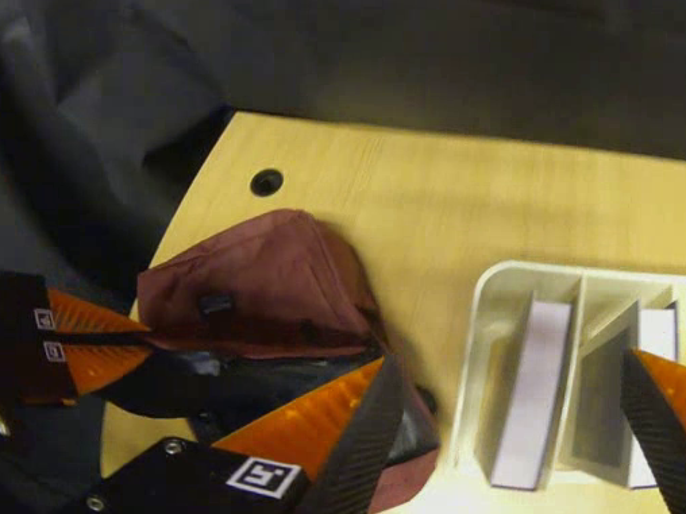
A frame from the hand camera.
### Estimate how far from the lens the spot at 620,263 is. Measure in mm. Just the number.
462

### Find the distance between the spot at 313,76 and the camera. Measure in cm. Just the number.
51.7

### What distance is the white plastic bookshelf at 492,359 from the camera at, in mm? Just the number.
464

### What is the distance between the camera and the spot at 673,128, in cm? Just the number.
38.8

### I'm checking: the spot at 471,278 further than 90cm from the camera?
no

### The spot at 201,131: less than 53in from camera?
yes

